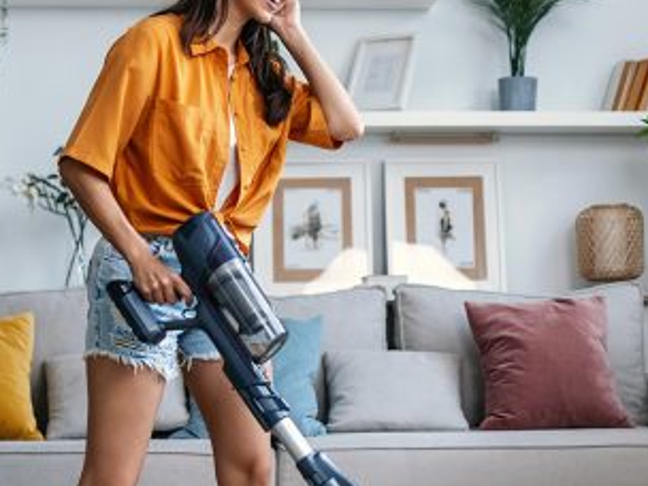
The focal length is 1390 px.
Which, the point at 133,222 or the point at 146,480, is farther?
the point at 146,480

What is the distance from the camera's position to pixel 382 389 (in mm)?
3833

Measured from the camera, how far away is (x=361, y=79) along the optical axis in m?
4.58

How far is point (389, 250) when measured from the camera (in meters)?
4.55

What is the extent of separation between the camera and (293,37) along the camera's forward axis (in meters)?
2.37

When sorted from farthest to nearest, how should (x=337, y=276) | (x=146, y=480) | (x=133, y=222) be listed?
(x=337, y=276) > (x=146, y=480) > (x=133, y=222)

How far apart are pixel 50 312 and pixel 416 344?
42.3 inches

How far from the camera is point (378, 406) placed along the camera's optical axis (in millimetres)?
3793

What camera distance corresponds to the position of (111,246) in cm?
229

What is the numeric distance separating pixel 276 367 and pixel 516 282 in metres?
1.20

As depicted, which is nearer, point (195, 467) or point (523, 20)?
point (195, 467)

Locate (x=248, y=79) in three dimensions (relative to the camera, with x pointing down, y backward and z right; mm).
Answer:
(-285, -2454, -133)

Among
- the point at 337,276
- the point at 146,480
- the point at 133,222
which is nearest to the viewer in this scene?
the point at 133,222

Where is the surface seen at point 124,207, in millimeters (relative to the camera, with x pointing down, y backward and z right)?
(-60, -2366, -339)

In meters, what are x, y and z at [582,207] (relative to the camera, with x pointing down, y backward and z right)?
(-0.12, -4.71, 0.86)

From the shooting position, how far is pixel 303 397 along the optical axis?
3.75 meters

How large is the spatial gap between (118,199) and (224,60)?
0.98 feet

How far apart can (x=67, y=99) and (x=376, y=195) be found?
1.06 metres

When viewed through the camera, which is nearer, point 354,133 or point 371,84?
point 354,133

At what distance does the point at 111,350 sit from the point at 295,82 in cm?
61

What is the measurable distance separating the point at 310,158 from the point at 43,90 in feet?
2.95

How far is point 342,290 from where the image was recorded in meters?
4.16

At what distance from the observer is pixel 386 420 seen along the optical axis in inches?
148
